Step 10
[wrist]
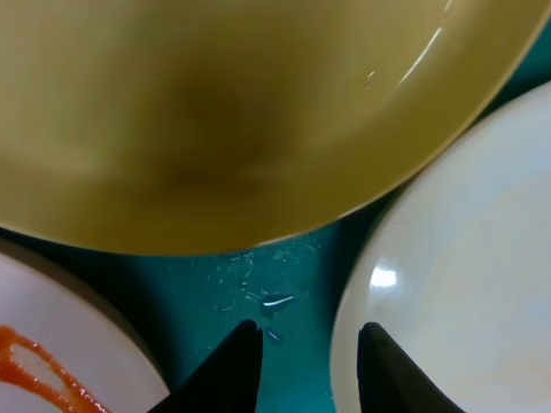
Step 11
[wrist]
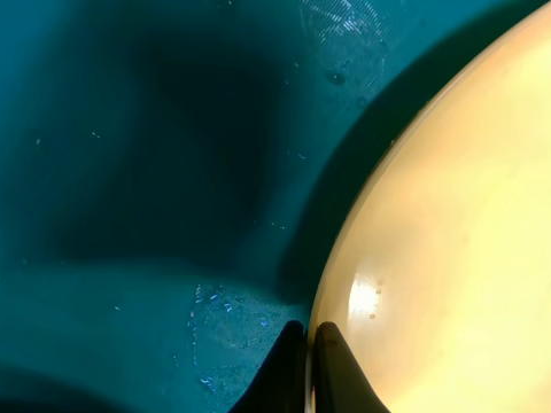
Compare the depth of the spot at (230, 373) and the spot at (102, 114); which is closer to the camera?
the spot at (102, 114)
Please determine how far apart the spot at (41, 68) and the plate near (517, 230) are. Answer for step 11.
about 121 mm
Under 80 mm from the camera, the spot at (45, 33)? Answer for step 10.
no
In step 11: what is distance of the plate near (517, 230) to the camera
about 95 mm
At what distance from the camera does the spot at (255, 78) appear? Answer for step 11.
about 86 mm
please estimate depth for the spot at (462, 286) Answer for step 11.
about 99 mm
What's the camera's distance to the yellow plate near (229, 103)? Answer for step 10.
about 110 mm
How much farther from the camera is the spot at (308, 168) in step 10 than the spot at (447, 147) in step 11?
22 mm
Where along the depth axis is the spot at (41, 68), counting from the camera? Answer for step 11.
about 83 mm
